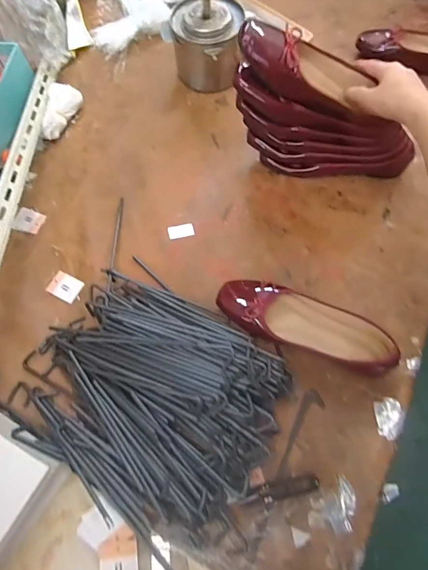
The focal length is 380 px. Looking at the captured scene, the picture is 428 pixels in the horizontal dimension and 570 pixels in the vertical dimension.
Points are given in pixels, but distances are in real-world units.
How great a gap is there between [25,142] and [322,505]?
70.2cm

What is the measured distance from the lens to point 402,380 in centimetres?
52.0

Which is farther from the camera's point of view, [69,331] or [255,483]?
[69,331]

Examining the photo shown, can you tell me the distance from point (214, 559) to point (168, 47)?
890 millimetres

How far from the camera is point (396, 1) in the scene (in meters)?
0.834

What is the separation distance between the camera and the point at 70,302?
592 millimetres

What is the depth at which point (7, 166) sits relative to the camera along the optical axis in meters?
0.598

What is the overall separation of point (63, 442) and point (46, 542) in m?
0.107

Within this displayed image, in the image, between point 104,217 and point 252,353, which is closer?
point 252,353

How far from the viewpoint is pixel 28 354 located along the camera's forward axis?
54.5 cm

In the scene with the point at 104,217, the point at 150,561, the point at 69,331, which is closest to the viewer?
the point at 150,561

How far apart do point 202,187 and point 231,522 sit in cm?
49.7

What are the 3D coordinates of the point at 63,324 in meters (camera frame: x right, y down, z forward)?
(-0.229, 0.059, 0.576)

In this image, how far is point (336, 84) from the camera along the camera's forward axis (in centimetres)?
53.8

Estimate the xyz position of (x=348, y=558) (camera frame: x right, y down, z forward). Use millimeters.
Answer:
(150, 305, 437)

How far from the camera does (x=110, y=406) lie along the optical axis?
49.2 centimetres

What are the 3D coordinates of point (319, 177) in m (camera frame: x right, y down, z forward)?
(0.185, -0.188, 0.657)

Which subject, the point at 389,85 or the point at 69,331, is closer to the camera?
the point at 389,85

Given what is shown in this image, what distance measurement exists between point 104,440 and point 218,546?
0.579 feet

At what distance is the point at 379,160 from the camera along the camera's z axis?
1.904 feet

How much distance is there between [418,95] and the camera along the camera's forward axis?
426 mm

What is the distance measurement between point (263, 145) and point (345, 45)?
0.373 m

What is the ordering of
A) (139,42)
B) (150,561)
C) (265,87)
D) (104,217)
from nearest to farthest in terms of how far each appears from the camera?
(150,561), (265,87), (104,217), (139,42)
